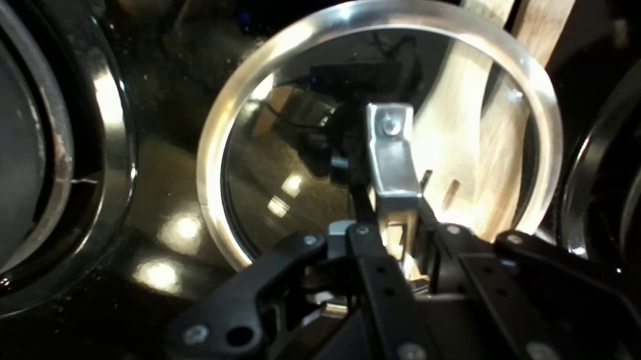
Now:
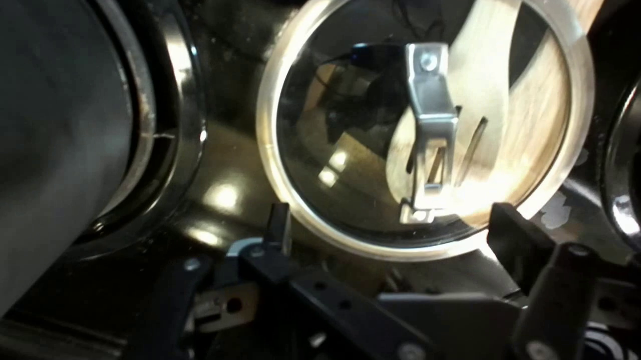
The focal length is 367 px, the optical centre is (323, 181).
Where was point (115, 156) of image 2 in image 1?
[15, 208]
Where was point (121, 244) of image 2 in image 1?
[33, 303]
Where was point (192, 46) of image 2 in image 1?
[121, 83]
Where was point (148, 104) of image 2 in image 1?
[65, 146]
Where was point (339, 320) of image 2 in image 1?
on the gripper
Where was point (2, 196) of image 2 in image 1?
out of view
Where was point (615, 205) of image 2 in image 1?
hidden
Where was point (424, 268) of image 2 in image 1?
hidden
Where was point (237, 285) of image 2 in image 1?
on the gripper
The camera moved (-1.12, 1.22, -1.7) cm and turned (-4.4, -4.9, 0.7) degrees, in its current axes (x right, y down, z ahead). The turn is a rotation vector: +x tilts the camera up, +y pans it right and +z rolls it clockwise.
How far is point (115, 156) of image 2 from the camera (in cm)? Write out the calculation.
Match in image 1: (15, 208)
Lens distortion: small
Corrected for the turn = (15, 208) rotated by (4.4, 4.9, -0.7) degrees = (66, 182)
Disparity in x = 66 − 115 = -49 px
Pixels from centre = 66 − 323 = -257 px
Depth = (focal length × move right − pixels from centre × move ahead) ÷ disparity = (367 × (-1.12) − (-257) × (-1.7)) ÷ (-49) = (-411.04 − 436.9) ÷ (-49) = -847.94 ÷ (-49) = 17.3 cm
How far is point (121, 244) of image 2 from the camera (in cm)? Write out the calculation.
Match in image 1: (33, 303)
Lens distortion: small
Corrected for the turn = (33, 303) rotated by (4.4, 4.9, -0.7) degrees = (87, 269)
Disparity in x = 87 − 121 = -34 px
Pixels from centre = 87 − 323 = -236 px
Depth = (focal length × move right − pixels from centre × move ahead) ÷ disparity = (367 × (-1.12) − (-236) × (-1.7)) ÷ (-34) = (-411.04 − 401.2) ÷ (-34) = -812.24 ÷ (-34) = 23.9 cm
